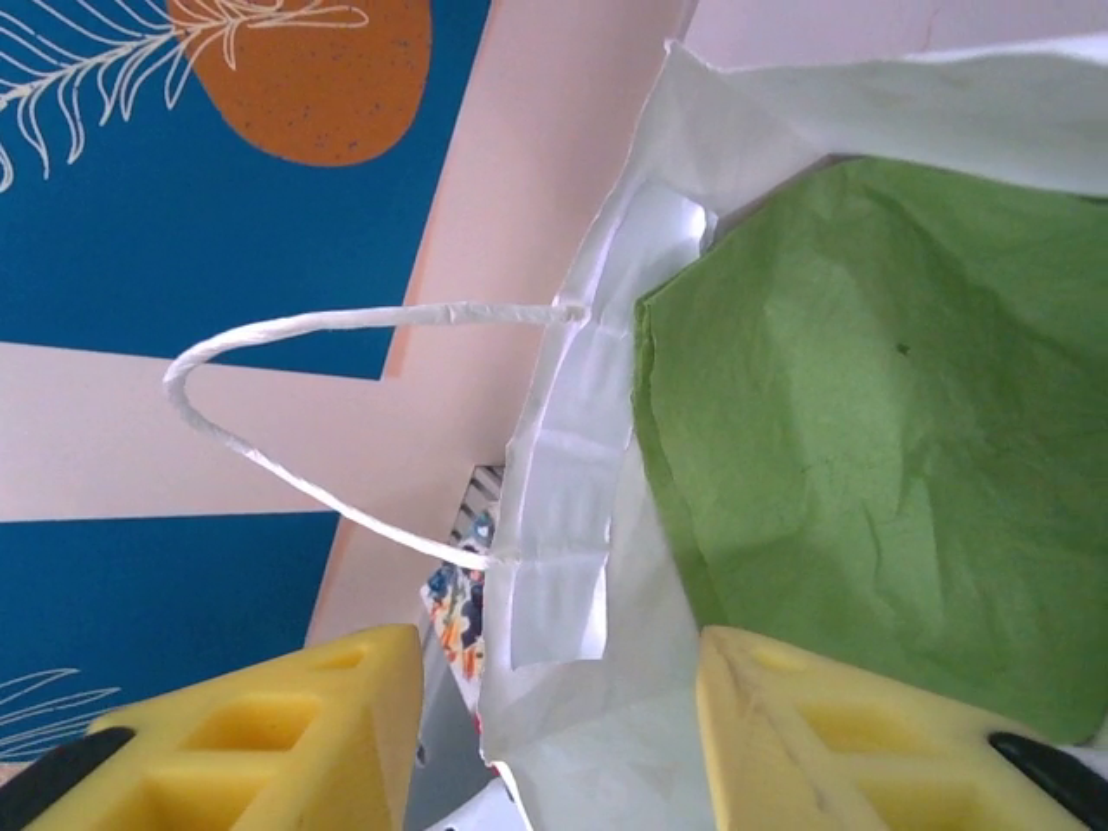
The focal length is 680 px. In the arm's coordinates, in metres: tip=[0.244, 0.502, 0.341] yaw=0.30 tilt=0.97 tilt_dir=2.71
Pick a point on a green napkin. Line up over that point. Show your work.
Green napkin: pixel (871, 381)
Where the gripper would land: (981, 569)
Error right in the picture ≈ -0.023 m
Error up in the picture ≈ 0.061 m
Picture right, in the arm's axes = (cos(yaw), sin(yaw)) = (cos(0.30), sin(0.30)) = (0.955, 0.296)
Picture up, in the arm's axes = (-sin(yaw), cos(yaw)) = (-0.296, 0.955)
Move = error right × picture right + error up × picture up = -0.023 × (0.955, 0.296) + 0.061 × (-0.296, 0.955) = (-0.040, 0.051) m
Target = tip + move = (0.244, 0.502) + (-0.040, 0.051) = (0.204, 0.553) m
Length of the move = √((-0.040)² + 0.051²) = 0.065 m
Lined up before the move (within 0.02 m)? 0.065 ≥ 0.02, so no
